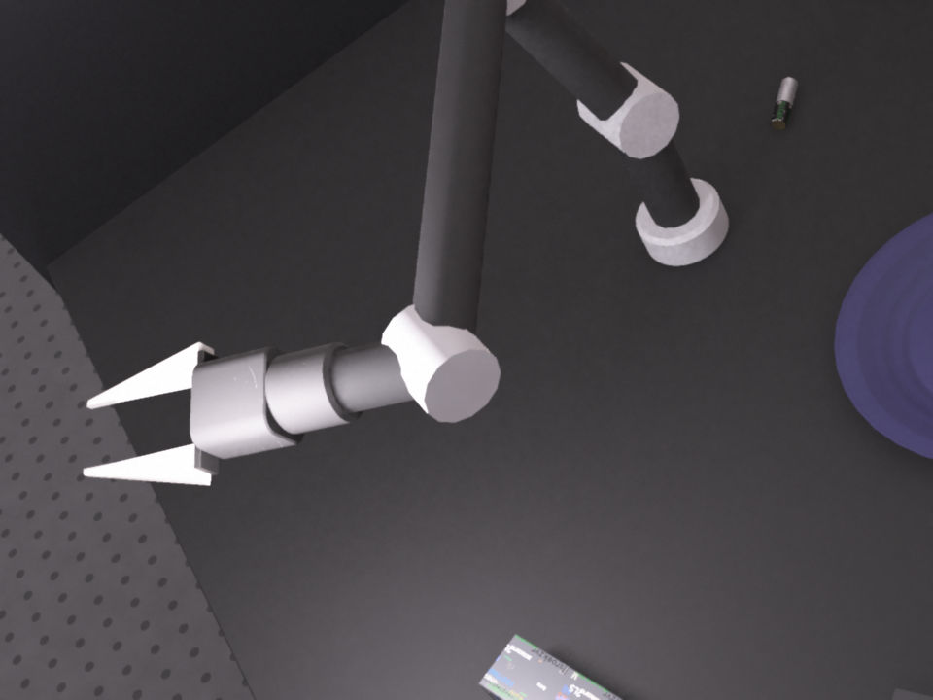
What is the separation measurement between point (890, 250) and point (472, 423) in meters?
0.366

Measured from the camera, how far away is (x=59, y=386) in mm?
2986

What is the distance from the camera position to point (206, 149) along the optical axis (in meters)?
1.719

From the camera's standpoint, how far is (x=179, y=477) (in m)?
1.093

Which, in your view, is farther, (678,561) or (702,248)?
(702,248)

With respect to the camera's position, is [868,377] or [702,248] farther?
[702,248]

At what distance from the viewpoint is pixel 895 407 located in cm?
115.2

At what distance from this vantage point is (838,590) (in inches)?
43.32

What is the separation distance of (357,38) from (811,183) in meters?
0.600

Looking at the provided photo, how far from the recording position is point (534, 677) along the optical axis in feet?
3.655

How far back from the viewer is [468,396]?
3.331 feet

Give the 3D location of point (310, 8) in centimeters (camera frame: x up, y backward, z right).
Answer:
(36.1, -167.8, -16.5)

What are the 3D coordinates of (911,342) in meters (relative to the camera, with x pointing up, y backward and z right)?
(0.005, -1.192, 0.334)

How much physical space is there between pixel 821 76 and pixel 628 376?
339mm

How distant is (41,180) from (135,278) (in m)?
0.145

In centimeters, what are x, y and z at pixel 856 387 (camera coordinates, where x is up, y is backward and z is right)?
(-2.8, -117.1, 28.8)

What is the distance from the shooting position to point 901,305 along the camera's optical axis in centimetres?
121.0

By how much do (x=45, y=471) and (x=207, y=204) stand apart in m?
1.349

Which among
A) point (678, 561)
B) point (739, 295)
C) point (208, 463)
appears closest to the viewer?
point (208, 463)

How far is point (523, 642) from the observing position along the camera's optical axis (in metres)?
1.135

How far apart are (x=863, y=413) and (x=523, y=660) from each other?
0.998 ft

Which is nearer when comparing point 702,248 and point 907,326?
point 907,326

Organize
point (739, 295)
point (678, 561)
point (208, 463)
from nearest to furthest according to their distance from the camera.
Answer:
point (208, 463) → point (678, 561) → point (739, 295)
